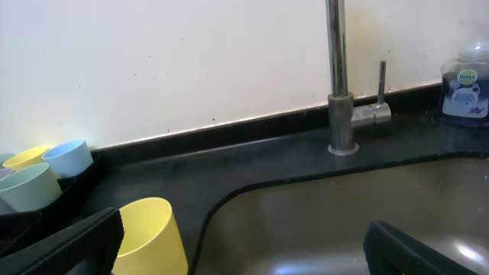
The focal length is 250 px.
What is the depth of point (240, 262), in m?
0.370
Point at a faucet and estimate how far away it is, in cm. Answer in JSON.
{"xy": [348, 118], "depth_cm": 37.5}
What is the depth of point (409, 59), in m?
0.450
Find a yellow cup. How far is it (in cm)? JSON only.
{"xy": [151, 252], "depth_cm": 21.2}
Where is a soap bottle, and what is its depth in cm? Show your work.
Position in the image: (464, 98)
Edge pixels: (463, 49), (463, 124)
Size in pixels = 124 - 49 = 75 px
Real size ≈ 11.8 cm
Depth = focal length * real size / size in pixels = 250 * 11.8 / 75 = 39.3 cm
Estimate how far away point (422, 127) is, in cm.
41.9
